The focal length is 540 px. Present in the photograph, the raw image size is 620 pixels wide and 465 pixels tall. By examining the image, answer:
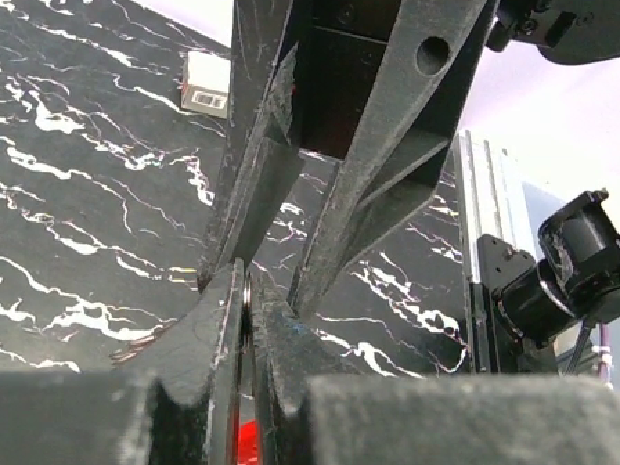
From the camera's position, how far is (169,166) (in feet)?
1.54

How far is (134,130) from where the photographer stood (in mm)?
478

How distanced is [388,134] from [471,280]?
1.470 ft

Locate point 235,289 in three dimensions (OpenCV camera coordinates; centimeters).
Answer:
(-1.7, 1.3, 12.3)

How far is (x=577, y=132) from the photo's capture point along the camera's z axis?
72.4cm

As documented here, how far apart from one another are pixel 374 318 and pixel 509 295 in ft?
0.48

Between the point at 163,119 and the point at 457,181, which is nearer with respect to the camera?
the point at 163,119

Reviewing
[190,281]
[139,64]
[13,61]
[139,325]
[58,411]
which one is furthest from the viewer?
[139,64]

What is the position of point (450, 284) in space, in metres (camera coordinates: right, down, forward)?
(0.135, 0.050, 0.544)

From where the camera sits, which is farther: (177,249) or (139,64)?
(139,64)

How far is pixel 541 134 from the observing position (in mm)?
736

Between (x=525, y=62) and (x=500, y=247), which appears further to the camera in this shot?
(x=525, y=62)

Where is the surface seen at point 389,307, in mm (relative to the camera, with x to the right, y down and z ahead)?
(69, 66, 488)

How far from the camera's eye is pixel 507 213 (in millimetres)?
669

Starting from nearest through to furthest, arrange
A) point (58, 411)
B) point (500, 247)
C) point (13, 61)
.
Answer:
point (58, 411)
point (13, 61)
point (500, 247)

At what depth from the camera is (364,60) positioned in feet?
0.57

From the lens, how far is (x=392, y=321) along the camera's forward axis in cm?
48.0

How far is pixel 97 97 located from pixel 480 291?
0.41 metres

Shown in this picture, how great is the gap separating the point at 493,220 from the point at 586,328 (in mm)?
200

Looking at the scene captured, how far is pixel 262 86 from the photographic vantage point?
0.15 metres

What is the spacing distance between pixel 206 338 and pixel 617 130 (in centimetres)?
75.5

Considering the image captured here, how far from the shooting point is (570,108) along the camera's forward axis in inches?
27.69

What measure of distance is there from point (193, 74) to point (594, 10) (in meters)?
0.37
